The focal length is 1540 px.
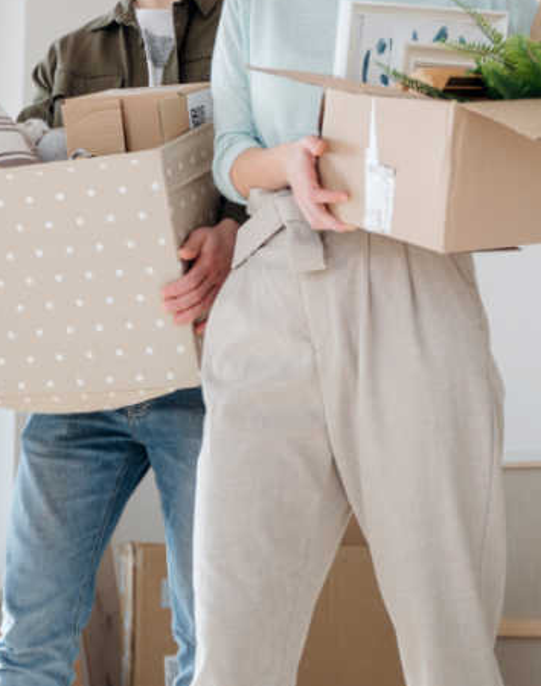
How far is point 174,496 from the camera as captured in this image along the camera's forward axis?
6.02 ft

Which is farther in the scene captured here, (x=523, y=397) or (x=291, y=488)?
(x=523, y=397)

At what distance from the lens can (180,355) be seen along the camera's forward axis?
165 cm

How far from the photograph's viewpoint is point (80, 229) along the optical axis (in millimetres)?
1645

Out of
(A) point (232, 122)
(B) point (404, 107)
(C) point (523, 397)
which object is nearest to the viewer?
(B) point (404, 107)

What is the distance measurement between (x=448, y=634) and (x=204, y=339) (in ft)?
1.25

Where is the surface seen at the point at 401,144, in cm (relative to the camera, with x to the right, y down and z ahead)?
(11, -17, 133)

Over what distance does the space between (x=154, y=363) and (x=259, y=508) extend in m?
0.25

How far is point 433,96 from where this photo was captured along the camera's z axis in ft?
4.40

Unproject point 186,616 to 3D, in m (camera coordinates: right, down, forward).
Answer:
(-0.10, 0.33, 1.85)

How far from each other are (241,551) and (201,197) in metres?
0.43

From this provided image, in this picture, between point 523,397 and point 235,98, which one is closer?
point 235,98

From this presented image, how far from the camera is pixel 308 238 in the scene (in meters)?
1.49

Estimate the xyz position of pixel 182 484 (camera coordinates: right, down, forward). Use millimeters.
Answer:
(-105, 168, 1825)

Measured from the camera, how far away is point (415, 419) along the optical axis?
147 centimetres

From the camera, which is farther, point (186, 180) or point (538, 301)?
point (538, 301)

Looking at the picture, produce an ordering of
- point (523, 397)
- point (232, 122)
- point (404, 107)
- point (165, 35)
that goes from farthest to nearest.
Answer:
point (523, 397) → point (165, 35) → point (232, 122) → point (404, 107)

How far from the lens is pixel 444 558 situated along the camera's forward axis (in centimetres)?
147

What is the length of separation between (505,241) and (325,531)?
1.19 ft

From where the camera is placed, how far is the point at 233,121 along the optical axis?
1.62 metres

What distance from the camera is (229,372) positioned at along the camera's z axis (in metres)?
1.51

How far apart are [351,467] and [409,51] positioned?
0.40 m

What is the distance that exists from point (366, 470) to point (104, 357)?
0.35 metres
